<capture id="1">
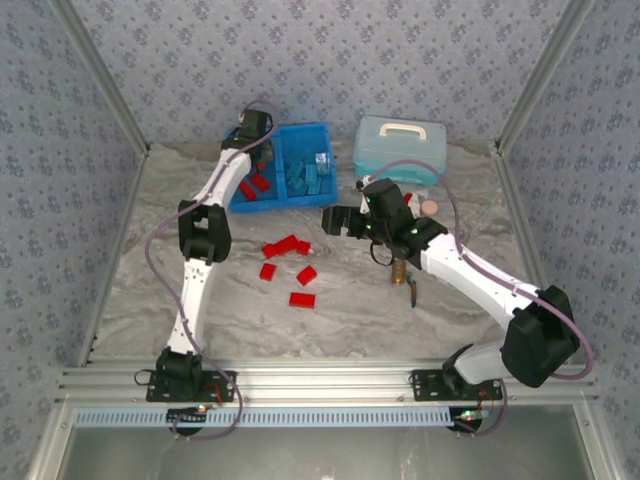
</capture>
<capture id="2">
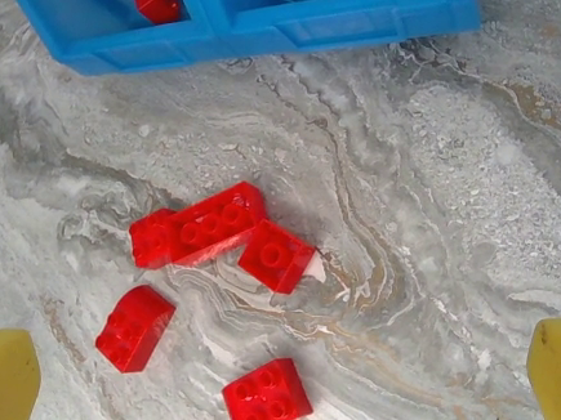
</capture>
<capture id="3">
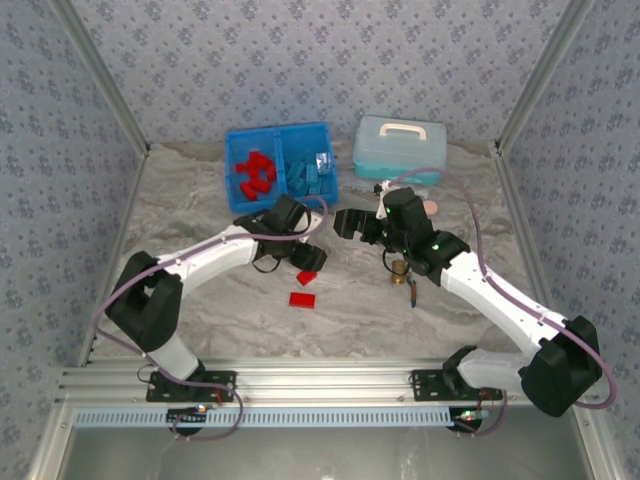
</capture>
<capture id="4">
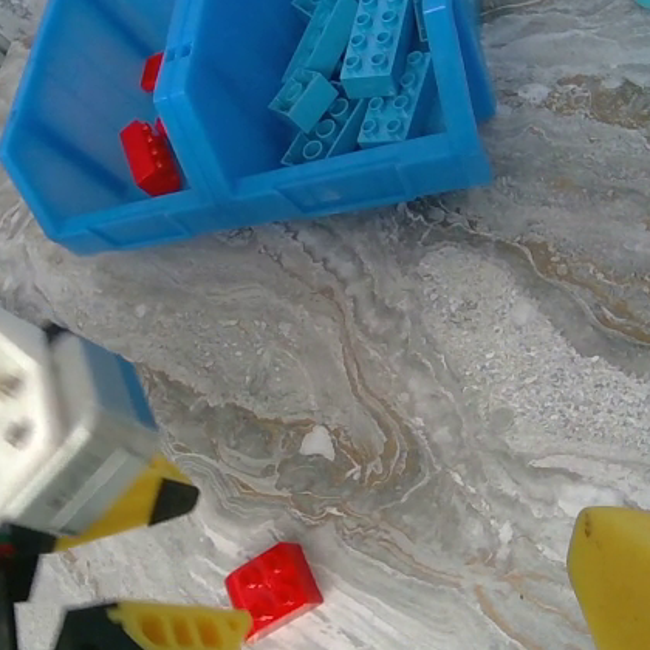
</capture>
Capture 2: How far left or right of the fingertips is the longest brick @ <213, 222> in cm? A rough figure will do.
left: 4
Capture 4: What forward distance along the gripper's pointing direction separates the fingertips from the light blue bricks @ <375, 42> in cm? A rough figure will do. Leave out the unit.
33
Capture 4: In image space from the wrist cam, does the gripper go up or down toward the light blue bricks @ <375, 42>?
up
